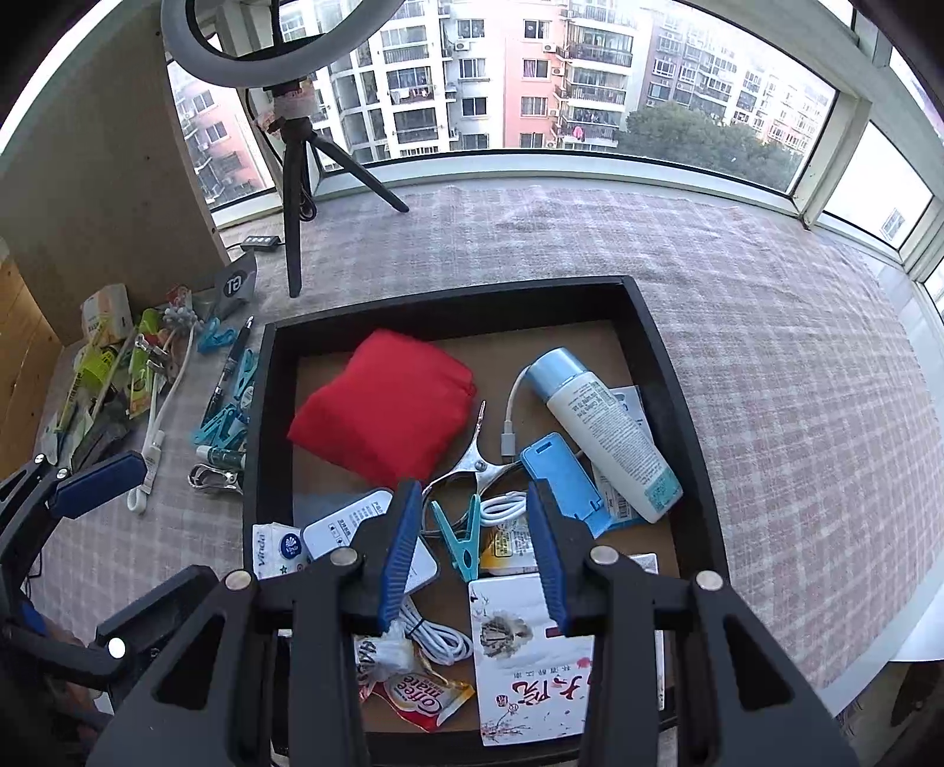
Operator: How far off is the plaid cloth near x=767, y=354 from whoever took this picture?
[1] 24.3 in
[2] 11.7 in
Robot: [2] 11.7 in
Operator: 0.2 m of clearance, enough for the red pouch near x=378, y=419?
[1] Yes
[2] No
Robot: [1] Yes
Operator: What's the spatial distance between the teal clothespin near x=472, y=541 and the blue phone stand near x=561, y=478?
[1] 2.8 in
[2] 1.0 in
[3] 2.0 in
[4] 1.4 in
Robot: [1] 2.8 in
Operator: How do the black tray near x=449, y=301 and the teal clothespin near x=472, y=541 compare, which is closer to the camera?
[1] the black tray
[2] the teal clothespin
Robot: [2] the teal clothespin
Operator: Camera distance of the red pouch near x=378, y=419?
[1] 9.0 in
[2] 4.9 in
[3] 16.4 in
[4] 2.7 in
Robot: [1] 9.0 in
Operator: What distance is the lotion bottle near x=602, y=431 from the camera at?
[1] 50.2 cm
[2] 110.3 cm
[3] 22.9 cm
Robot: [3] 22.9 cm
